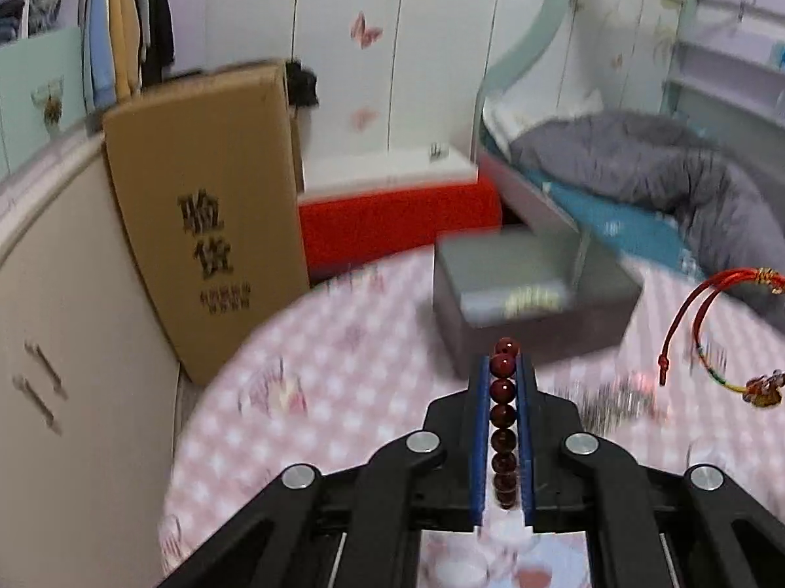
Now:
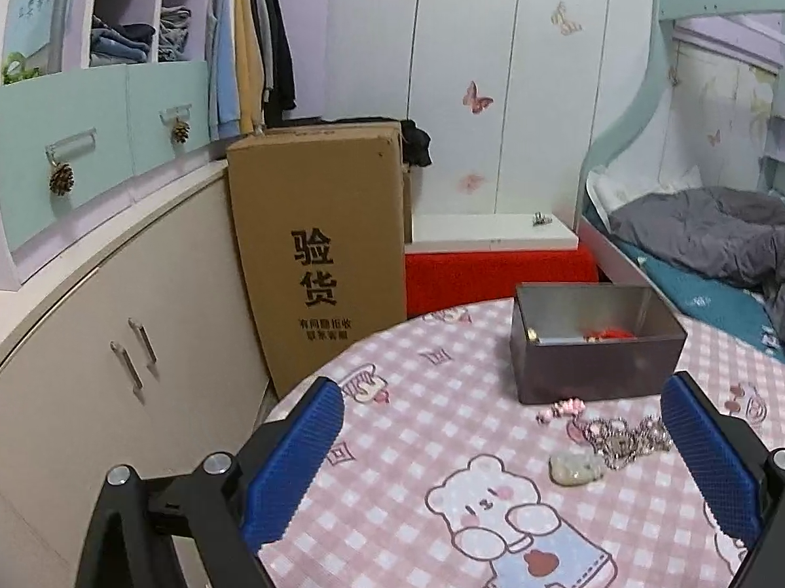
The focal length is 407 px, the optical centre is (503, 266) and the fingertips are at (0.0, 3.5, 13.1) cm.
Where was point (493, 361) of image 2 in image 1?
[417, 332]
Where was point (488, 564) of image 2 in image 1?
out of view
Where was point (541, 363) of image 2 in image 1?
[480, 337]
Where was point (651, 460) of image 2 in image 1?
[622, 434]
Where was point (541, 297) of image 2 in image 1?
[469, 260]
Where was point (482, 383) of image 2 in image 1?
[411, 364]
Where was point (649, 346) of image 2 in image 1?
[604, 309]
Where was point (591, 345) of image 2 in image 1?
[536, 312]
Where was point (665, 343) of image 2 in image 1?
[621, 303]
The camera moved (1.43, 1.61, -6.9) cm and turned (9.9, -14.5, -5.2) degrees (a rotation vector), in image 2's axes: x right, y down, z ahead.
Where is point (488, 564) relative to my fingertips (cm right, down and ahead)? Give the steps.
Match in image 1: out of view, so can't triangulate
Depth ≈ 19.9 cm
Right of the camera ≈ -0.9 cm
Down from the camera ≈ 18.4 cm
Offset = (right, down, depth) − fingertips = (-0.9, 18.4, 19.9) − (0.0, 3.5, 13.1) = (-0.9, 14.9, 6.8) cm
Would the fingertips close on that exact spot? no
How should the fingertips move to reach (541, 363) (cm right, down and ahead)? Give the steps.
Match in image 1: (480, 337)
Lens distortion: small
Corrected for the turn = (480, 337) rotated by (-9.9, 14.5, 5.2) degrees = (575, 417)
Parallax in y = 417 − 363 = 54 px
Pixels from centre = 417 − 266 = 151 px
Depth = (focal length × move down − pixels from centre × move ahead) ÷ parallax = (407 × 1.61 − 151 × (-6.9)) ÷ 54 = (655.27 − (-1041.9)) ÷ 54 = 1697.17 ÷ 54 = 31.4 cm
Right of the camera ≈ 3.0 cm
Down from the camera ≈ 7.8 cm
Offset = (right, down, depth) − fingertips = (3.0, 7.8, 31.4) − (0.0, 3.5, 13.1) = (3.0, 4.3, 18.3) cm
Would the fingertips close on that exact spot? no
